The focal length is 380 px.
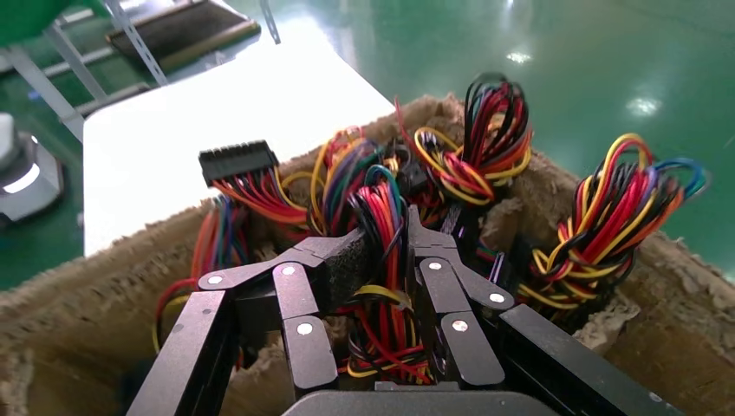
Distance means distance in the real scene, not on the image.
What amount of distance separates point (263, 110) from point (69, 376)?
24.12 inches

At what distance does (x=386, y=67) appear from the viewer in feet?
6.453

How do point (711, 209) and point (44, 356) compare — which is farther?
point (711, 209)

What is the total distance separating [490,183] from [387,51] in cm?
205.6

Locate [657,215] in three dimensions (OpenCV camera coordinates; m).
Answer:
(0.104, 0.001, 0.136)

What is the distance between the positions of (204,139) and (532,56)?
1.696 m

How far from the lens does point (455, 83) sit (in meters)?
1.776

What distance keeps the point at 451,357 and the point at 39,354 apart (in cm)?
23.4

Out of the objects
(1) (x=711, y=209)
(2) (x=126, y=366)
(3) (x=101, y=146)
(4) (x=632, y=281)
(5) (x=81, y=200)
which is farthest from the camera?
(5) (x=81, y=200)

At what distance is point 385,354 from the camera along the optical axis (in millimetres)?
155

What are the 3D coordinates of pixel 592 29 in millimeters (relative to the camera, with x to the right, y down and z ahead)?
(1122, -923, 1893)

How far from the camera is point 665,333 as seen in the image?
169 mm

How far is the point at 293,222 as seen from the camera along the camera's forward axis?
22.2 centimetres

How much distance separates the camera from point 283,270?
4.50 inches

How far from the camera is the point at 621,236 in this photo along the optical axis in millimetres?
145

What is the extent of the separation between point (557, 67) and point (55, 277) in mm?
2003

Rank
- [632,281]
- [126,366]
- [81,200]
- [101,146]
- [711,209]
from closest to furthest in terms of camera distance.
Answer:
[632,281], [126,366], [101,146], [711,209], [81,200]

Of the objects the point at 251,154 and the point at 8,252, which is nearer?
the point at 251,154

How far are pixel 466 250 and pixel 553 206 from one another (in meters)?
0.054

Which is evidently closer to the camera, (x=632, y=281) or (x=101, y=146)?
(x=632, y=281)

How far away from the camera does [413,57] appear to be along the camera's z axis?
1.985 metres

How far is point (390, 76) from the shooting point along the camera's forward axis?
1.903 meters

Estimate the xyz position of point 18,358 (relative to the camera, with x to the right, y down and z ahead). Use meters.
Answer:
(-0.180, 0.075, 0.193)
